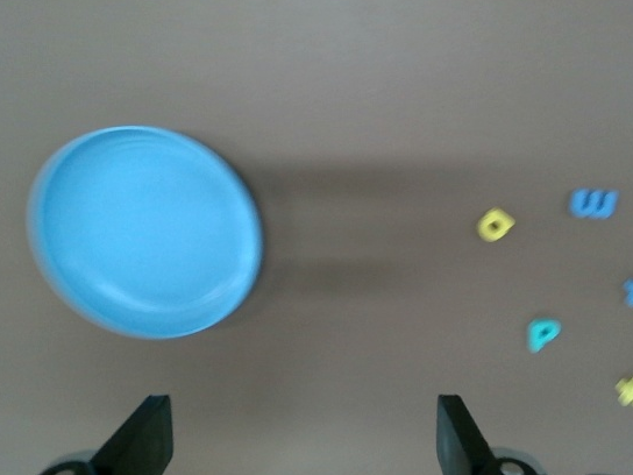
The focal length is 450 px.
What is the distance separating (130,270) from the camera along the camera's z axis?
1.425 feet

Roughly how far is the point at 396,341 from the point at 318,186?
0.584 feet

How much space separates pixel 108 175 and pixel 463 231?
1.072 feet

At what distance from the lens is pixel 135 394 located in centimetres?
48.6

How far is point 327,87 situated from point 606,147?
25.4 cm

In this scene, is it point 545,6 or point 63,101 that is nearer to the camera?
point 545,6

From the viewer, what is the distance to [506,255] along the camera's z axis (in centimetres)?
42.4

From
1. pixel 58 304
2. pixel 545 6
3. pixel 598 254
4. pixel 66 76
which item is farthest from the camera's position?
pixel 58 304

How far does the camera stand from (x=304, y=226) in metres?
0.422

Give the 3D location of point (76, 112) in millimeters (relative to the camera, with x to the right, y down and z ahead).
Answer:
(-208, -108, 396)

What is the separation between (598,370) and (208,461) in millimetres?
437

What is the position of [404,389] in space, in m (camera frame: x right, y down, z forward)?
(0.093, 0.161, 0.475)

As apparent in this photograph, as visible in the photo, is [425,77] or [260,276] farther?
[260,276]

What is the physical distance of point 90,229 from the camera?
16.63 inches

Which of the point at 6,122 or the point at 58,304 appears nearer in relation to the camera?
the point at 6,122

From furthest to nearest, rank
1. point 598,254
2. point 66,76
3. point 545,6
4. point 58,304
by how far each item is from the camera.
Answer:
point 58,304 → point 598,254 → point 66,76 → point 545,6

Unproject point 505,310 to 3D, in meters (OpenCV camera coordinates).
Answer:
(0.189, 0.073, 0.443)

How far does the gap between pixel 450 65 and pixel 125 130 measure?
0.276 meters

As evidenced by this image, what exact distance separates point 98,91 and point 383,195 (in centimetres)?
26.3

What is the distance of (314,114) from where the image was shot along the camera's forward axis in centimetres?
39.0

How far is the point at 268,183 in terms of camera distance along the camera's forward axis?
1.344 ft

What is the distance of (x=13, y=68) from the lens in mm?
386

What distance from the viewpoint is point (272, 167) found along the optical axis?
0.405 m
